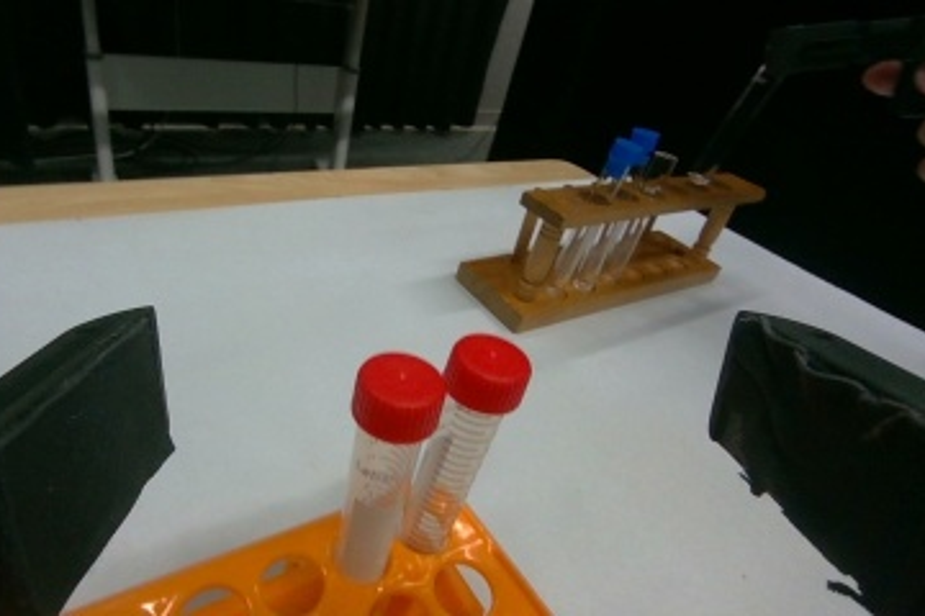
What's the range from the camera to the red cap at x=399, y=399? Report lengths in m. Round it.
0.12 m
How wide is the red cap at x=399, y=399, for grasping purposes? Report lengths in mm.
19 mm
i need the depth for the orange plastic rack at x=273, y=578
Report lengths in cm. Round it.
16 cm
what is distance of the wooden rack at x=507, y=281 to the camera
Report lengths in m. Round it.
0.38 m
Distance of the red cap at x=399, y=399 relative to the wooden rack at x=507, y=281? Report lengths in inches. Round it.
11 in
